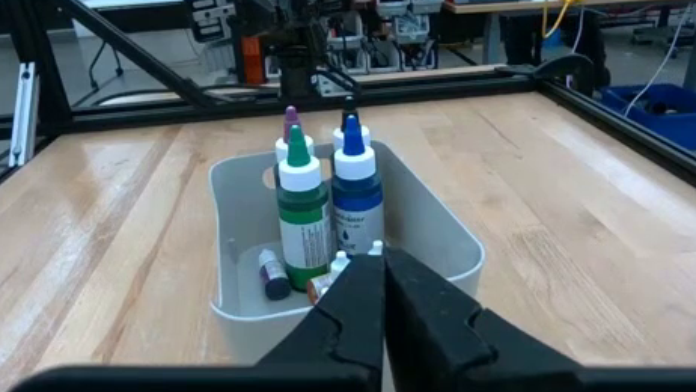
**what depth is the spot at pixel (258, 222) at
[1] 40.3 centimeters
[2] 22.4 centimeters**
[1] 40.3 centimeters

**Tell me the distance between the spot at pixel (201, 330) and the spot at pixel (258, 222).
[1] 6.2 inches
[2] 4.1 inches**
[2] 4.1 inches

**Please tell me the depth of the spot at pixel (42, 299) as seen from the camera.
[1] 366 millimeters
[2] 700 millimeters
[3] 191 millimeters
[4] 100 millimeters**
[1] 366 millimeters

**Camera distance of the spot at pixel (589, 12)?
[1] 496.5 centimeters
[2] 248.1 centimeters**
[2] 248.1 centimeters

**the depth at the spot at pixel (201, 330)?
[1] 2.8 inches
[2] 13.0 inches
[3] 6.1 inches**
[2] 13.0 inches

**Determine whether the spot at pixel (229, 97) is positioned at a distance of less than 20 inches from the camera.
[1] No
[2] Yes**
[1] No

